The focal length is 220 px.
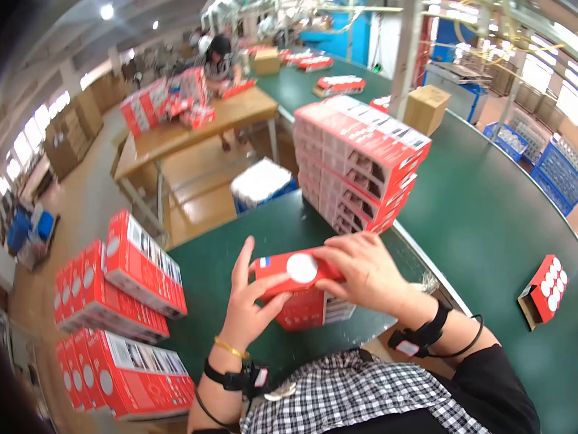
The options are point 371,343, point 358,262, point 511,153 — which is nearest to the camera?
point 358,262

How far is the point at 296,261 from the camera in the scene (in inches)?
13.36

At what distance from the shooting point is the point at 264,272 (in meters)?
0.334

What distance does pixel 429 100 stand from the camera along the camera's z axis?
0.936m

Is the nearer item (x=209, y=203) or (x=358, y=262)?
(x=358, y=262)

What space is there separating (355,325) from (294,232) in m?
0.363

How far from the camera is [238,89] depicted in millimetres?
1623

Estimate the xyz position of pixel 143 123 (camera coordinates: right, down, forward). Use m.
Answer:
(-1.304, -0.804, 1.512)

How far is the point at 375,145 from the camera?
43.0cm

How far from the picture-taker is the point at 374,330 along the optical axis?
0.521 m

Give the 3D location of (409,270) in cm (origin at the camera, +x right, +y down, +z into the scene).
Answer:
(37.9, 17.3, 61.6)

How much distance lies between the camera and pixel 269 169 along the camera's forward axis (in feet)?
4.189

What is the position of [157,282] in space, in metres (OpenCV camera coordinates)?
(-0.363, 0.173, 0.508)

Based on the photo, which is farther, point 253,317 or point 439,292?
point 439,292

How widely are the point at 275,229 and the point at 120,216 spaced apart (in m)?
0.503

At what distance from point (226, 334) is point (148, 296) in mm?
314

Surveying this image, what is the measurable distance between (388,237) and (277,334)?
1.590 feet

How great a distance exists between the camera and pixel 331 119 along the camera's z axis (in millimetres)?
503

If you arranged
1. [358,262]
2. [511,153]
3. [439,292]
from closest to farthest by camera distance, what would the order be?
[358,262] → [439,292] → [511,153]

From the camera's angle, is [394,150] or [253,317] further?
[394,150]

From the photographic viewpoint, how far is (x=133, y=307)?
451 millimetres

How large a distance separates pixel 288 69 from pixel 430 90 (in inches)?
66.23

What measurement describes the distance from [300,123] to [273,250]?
40.7 centimetres
